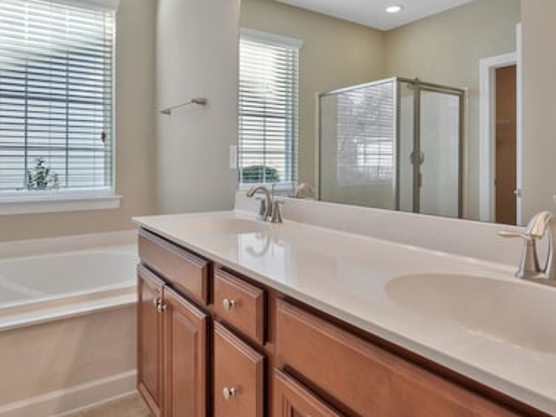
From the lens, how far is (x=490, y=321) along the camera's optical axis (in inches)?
34.8

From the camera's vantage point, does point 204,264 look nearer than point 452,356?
No

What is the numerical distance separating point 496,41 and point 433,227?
1.72 feet

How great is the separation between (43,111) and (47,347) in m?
1.62

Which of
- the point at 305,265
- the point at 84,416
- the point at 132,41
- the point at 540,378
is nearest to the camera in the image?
the point at 540,378

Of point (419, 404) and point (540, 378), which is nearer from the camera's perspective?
point (540, 378)

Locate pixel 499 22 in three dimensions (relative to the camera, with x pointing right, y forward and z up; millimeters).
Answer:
(575, 1026, 487)

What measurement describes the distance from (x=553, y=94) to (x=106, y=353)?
2000 millimetres

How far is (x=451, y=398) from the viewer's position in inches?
22.1

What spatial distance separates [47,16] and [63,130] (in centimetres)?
77

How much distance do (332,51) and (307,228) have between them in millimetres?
692

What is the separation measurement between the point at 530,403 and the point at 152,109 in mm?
2993

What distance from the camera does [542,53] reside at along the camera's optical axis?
0.94 metres

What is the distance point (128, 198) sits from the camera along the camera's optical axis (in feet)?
9.71

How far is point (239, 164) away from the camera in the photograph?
6.57 feet

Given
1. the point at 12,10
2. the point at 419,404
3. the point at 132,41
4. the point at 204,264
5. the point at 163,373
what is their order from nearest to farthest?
the point at 419,404
the point at 204,264
the point at 163,373
the point at 12,10
the point at 132,41

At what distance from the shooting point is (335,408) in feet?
2.48

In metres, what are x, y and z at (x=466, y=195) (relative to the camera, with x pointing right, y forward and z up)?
(0.52, 1.13, 0.04)

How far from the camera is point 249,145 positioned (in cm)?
193

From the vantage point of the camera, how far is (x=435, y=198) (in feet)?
3.97

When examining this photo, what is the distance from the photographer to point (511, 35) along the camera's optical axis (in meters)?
1.00

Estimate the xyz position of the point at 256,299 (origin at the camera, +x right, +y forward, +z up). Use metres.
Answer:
(-0.05, 0.95, -0.21)

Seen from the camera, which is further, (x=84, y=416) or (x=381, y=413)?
(x=84, y=416)
